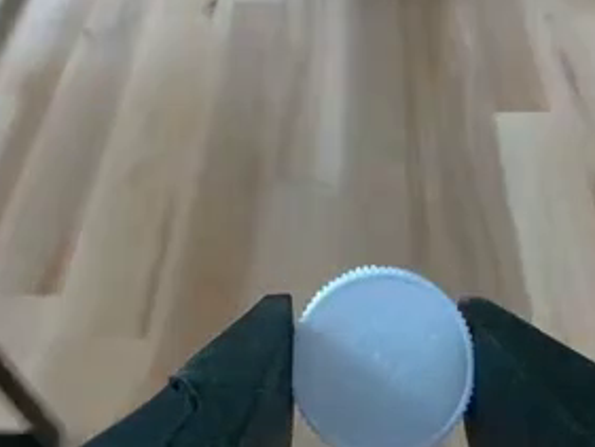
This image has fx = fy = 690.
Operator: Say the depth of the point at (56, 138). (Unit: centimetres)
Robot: 40.1 centimetres.
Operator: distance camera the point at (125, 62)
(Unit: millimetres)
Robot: 443 millimetres.
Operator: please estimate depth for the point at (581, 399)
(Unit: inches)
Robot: 2.8 inches.
